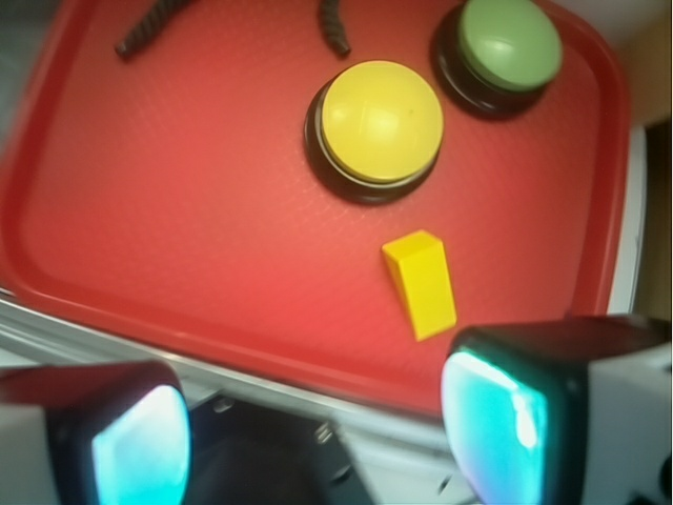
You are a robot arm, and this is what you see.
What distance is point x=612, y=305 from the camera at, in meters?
0.236 m.
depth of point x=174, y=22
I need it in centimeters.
22.2 cm.
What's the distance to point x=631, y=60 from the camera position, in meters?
0.237 m.
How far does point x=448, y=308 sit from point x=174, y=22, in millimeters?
263 mm.
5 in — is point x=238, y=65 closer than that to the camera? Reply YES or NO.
NO.
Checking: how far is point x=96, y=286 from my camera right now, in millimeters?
210 mm.
